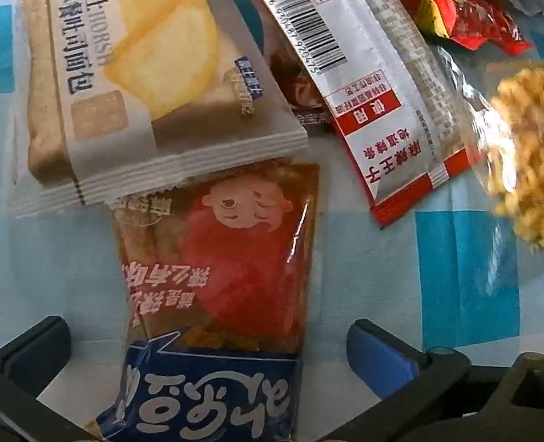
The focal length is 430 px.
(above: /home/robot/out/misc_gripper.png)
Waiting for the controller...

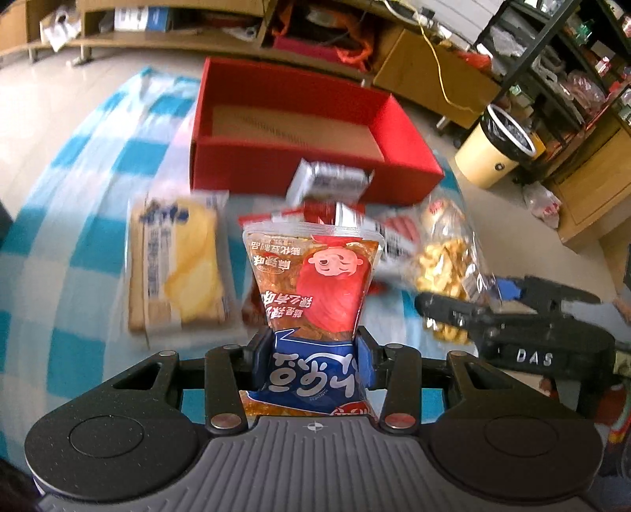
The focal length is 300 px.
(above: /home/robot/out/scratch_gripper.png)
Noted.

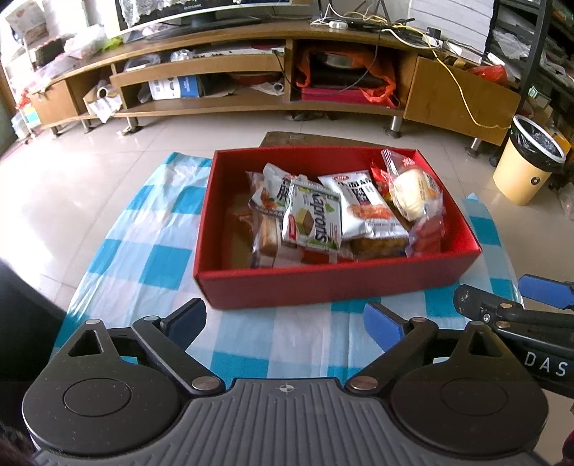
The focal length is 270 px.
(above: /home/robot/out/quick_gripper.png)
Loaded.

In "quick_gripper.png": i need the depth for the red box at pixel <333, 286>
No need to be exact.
Its depth is about 24 centimetres.
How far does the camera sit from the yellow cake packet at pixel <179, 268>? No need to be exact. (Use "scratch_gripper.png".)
The yellow cake packet at pixel <179, 268> sits about 20 centimetres away.
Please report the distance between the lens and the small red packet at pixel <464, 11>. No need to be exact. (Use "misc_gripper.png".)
Maybe 15 centimetres.
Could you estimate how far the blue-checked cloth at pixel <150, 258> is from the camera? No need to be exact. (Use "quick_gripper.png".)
I'd estimate 30 centimetres.
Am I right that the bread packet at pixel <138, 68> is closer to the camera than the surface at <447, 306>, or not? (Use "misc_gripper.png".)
yes
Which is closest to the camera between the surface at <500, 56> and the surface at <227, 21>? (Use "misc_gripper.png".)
The surface at <227, 21> is in front.
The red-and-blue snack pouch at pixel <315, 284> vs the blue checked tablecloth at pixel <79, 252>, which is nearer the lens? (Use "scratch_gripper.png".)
The nearer one is the red-and-blue snack pouch.
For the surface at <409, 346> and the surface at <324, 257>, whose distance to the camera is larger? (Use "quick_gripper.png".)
That's the surface at <324, 257>.
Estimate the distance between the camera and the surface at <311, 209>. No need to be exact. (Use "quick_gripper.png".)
Around 26 centimetres.
